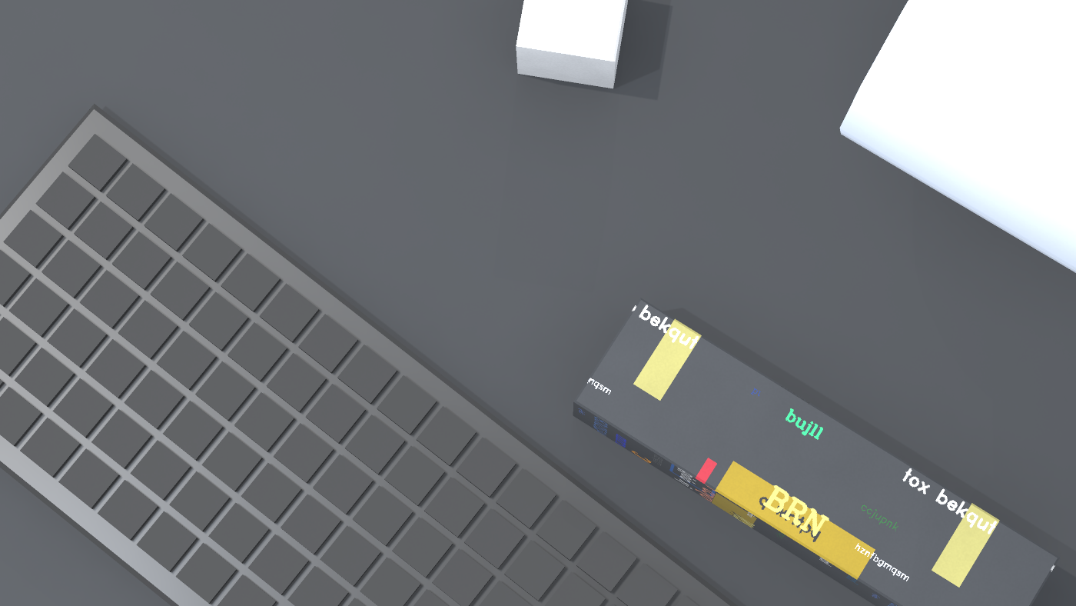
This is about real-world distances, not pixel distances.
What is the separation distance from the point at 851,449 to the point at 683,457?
0.201ft

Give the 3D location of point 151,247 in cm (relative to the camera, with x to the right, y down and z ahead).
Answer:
(-14.7, -2.1, 94.8)

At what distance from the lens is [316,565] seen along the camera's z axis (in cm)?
92.6

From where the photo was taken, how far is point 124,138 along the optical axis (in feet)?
3.15

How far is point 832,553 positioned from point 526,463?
0.391 ft

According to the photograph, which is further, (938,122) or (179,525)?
(179,525)

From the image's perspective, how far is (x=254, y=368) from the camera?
938mm

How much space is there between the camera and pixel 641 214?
966mm

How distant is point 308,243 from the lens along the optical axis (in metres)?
0.96

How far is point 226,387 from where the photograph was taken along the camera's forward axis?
3.073 ft

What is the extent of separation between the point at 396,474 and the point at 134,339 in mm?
112

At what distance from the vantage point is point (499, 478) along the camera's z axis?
92.9 centimetres

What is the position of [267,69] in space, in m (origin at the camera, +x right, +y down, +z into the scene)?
(-0.106, -0.092, 0.979)

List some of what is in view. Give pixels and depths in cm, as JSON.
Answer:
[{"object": "box", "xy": [802, 474], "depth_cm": 91.0}]

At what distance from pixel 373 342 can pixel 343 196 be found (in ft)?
0.21

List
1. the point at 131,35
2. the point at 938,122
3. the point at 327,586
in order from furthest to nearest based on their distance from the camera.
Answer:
the point at 131,35 > the point at 327,586 > the point at 938,122

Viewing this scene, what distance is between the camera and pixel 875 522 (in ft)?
2.97

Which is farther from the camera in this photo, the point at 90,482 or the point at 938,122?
the point at 90,482
